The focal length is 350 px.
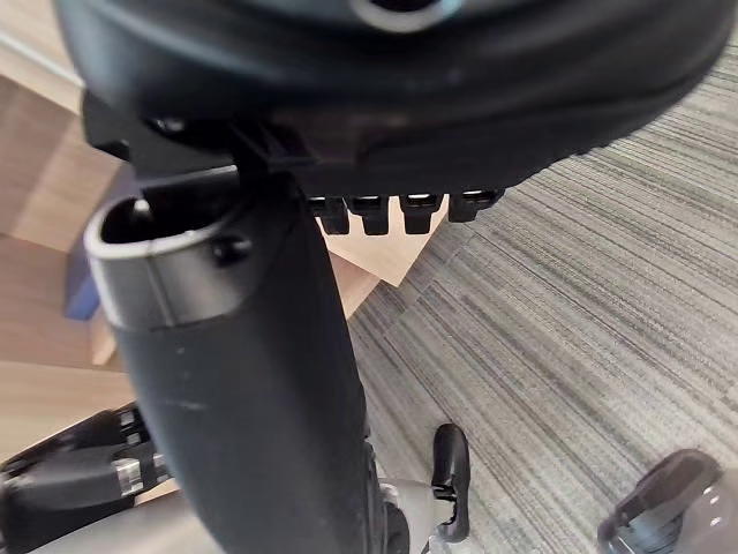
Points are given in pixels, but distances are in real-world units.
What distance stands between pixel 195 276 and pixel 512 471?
2.204 feet

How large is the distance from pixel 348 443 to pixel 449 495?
0.618 meters

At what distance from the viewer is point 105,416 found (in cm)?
28.3

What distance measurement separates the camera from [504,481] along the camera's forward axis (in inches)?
22.94

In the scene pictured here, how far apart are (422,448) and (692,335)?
0.477m

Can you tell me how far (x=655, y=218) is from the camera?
564 millimetres

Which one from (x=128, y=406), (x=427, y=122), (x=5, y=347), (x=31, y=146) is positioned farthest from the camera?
(x=31, y=146)

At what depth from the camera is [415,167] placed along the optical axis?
0.205ft

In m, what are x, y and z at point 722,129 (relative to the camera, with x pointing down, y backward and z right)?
(-0.241, -0.543, 0.552)

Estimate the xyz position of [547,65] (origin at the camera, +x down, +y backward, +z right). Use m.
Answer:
(-0.026, -0.041, 0.020)

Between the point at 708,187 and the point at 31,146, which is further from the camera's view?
the point at 31,146

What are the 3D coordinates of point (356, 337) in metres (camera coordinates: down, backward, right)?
(0.138, -0.847, -0.048)

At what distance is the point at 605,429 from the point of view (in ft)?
1.723

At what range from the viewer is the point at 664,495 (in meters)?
0.463

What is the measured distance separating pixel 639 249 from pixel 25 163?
111.9cm

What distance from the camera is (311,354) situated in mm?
54

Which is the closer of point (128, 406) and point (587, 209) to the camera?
point (128, 406)

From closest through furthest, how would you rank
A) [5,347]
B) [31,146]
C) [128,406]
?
[128,406]
[5,347]
[31,146]

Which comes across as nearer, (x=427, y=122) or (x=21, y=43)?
(x=427, y=122)

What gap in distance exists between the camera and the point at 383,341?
799mm

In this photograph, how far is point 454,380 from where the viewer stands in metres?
0.678

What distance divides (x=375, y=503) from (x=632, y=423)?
541 mm

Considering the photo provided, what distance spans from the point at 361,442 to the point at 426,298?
701 mm
